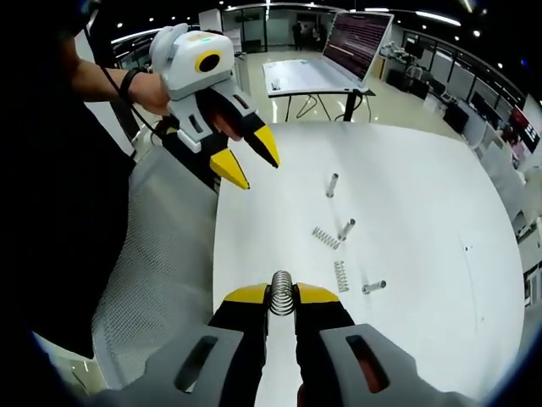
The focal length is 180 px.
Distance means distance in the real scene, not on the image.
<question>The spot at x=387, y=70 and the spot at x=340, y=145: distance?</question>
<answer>4.754 metres</answer>
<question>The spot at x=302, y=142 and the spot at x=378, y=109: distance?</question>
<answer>2.662 metres</answer>
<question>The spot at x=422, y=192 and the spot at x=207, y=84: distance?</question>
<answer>0.497 metres</answer>
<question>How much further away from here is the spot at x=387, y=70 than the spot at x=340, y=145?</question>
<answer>2.399 metres</answer>
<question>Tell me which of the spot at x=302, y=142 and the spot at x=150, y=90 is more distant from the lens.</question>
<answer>The spot at x=302, y=142</answer>
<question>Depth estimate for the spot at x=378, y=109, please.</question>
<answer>2.178 metres</answer>
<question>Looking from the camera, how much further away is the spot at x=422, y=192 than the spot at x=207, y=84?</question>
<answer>0.197 metres</answer>
